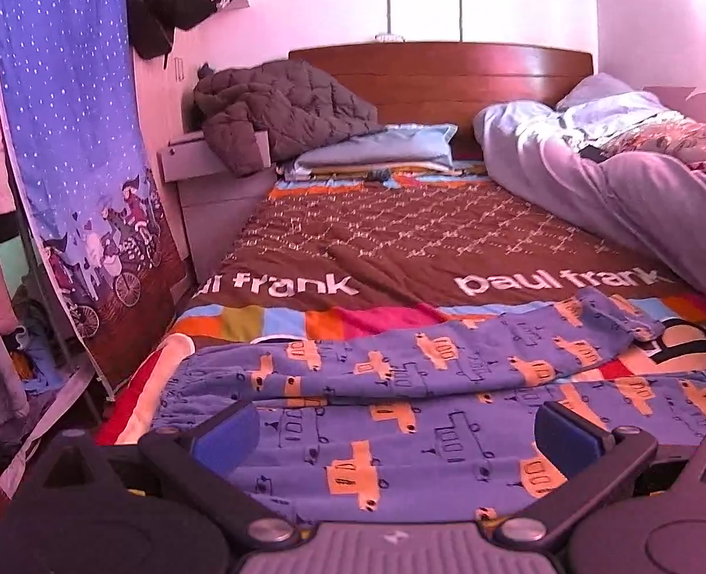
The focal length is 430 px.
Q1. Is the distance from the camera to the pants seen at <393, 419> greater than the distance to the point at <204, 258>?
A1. no

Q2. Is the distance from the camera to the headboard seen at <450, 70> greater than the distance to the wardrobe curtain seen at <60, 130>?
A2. yes

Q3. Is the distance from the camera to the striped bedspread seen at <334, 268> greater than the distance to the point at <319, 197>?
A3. no

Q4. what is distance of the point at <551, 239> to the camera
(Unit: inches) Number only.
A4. 33.9

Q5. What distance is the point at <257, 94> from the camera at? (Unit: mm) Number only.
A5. 1505

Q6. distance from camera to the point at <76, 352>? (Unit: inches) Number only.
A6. 38.9

